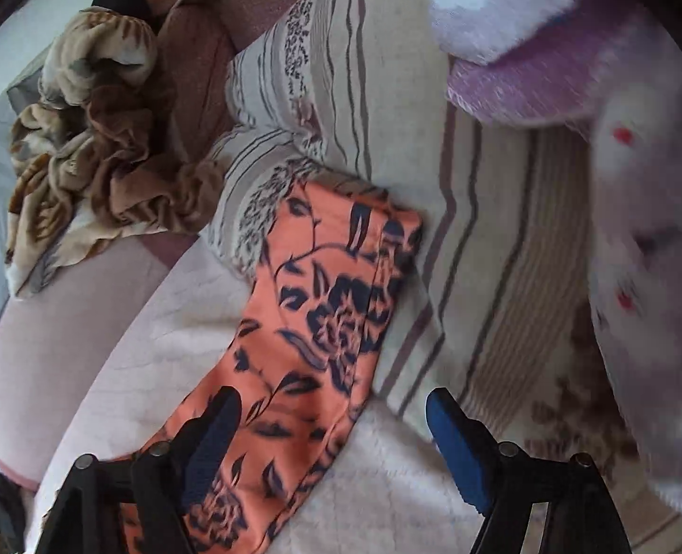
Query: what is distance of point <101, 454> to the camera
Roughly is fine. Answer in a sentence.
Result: Seen from the camera, point <101, 454> lies at a depth of 0.22 m.
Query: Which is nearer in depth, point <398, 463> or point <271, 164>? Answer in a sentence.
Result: Between point <398, 463> and point <271, 164>, the one that comes first in depth is point <398, 463>.
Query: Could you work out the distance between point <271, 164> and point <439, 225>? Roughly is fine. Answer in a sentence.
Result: The real-world distance between point <271, 164> and point <439, 225> is approximately 0.17 m.
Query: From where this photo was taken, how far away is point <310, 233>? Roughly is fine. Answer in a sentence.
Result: From the viewpoint of this photo, point <310, 233> is 0.16 m away.
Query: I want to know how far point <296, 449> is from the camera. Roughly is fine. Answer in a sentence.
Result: The distance from the camera to point <296, 449> comes out to 0.14 m.
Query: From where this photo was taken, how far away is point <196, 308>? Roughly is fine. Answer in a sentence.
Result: Looking through the camera, point <196, 308> is about 0.30 m away.
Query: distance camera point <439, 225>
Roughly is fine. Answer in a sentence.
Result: The z-distance from the camera to point <439, 225> is 0.12 m.
